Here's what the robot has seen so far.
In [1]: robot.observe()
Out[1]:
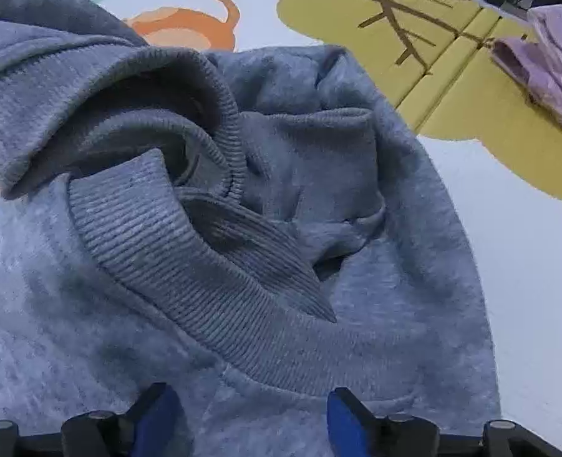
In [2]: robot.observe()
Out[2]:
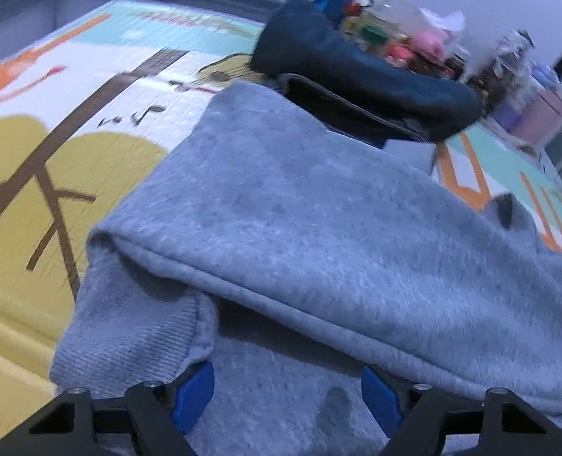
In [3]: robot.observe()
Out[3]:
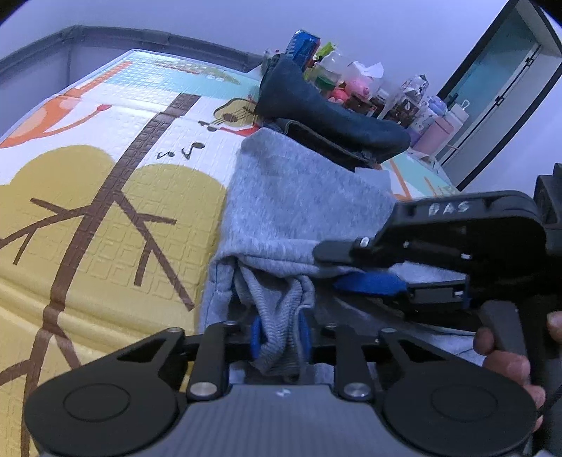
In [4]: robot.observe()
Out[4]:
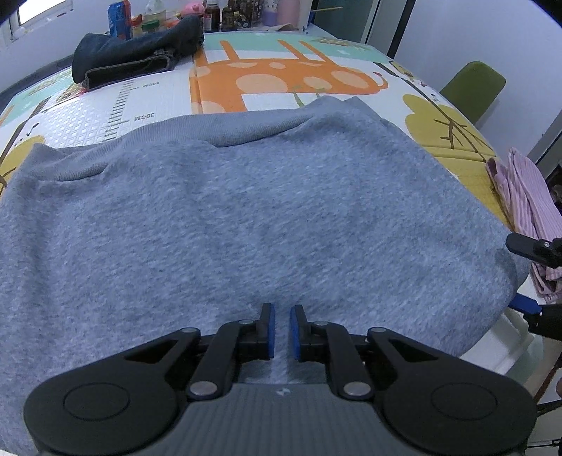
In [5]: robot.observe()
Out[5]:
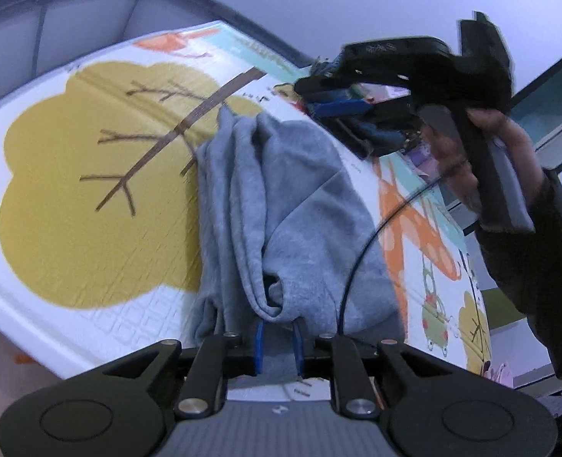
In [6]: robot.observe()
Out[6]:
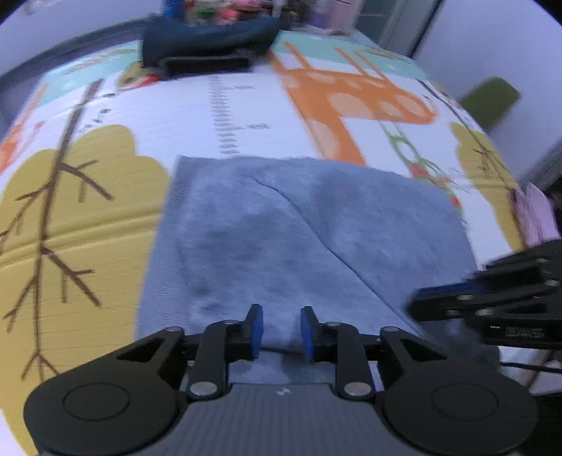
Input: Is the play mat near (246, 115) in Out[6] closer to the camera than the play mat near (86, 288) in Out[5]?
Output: No.
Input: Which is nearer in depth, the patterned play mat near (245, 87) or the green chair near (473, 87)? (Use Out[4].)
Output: patterned play mat
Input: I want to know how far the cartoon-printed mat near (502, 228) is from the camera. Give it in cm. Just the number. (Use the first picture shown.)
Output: 27.8
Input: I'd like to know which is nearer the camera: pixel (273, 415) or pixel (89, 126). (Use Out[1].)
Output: pixel (89, 126)
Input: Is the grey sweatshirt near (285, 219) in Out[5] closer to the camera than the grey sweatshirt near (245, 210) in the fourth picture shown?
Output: No.
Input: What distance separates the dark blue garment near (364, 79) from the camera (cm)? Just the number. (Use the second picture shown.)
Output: 34.9
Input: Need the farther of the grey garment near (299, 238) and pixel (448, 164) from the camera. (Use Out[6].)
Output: pixel (448, 164)
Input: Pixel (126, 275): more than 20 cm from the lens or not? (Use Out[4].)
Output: No.
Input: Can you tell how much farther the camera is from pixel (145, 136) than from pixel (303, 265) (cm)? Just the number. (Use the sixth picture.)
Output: 12.9
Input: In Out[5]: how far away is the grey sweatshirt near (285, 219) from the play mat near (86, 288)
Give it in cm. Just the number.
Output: 17.4
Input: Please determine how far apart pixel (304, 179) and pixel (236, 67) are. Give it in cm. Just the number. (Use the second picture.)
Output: 26.8
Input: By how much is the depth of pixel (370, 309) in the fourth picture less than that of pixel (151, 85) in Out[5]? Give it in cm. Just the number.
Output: 18.9
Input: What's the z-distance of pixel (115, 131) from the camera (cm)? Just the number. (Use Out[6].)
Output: 30.5
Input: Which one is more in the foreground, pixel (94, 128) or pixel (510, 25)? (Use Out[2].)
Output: pixel (94, 128)
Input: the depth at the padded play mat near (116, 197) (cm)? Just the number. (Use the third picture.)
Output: 19.8
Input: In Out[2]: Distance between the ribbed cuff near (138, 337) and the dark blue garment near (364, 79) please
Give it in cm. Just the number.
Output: 33.3
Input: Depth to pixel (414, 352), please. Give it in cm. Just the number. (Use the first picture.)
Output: 19.0
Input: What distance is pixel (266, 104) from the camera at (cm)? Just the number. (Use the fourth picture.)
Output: 31.5
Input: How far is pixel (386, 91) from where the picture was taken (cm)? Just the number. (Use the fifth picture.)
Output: 92.2
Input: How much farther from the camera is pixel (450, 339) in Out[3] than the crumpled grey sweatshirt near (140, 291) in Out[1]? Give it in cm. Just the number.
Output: 10.9
